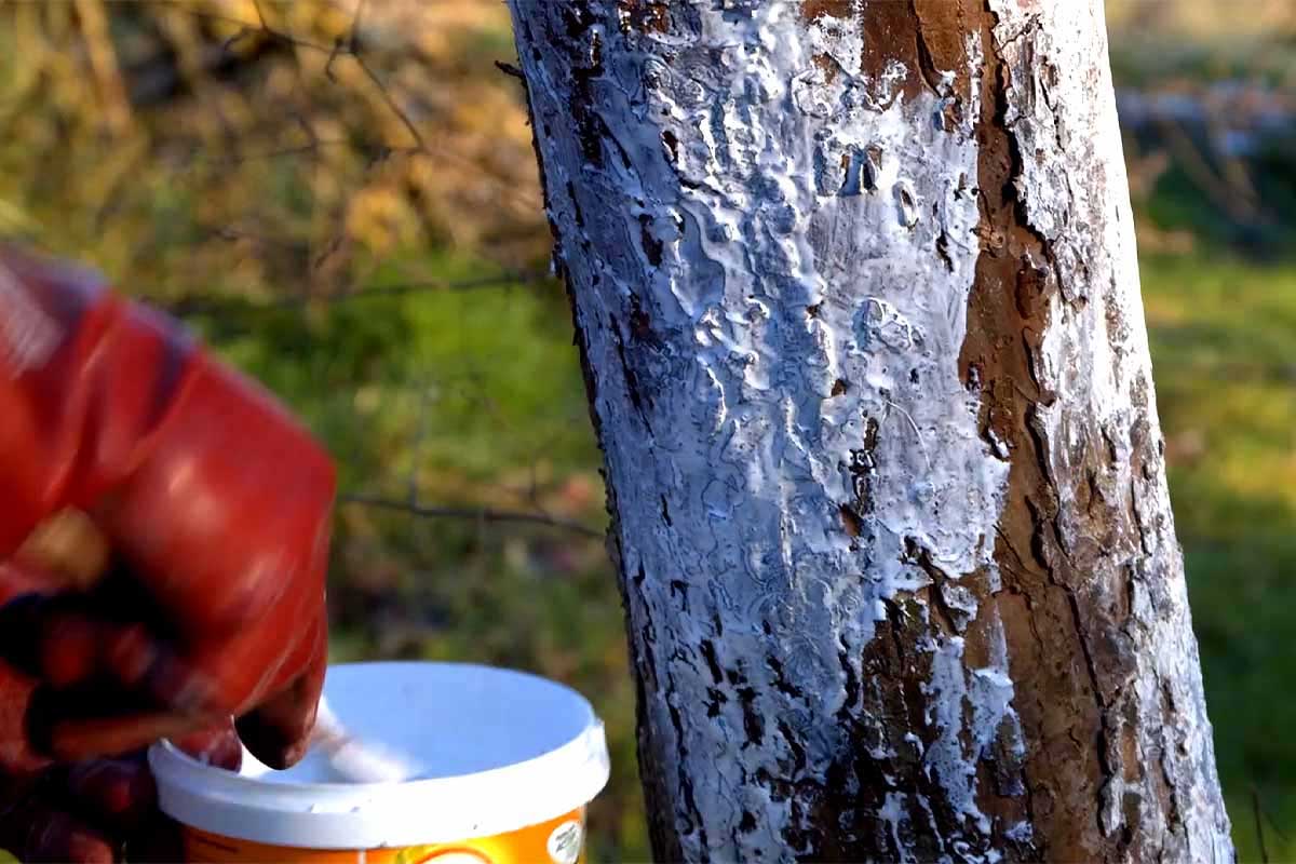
How far back from the lens is the paintbrush at 92,559?
=> 703 mm
What's the depth to the bucket lip at 390,800?
=> 822 mm
Distance of the paintbrush at 92,559 relative to the bucket lip at 390,800?
=> 170 mm
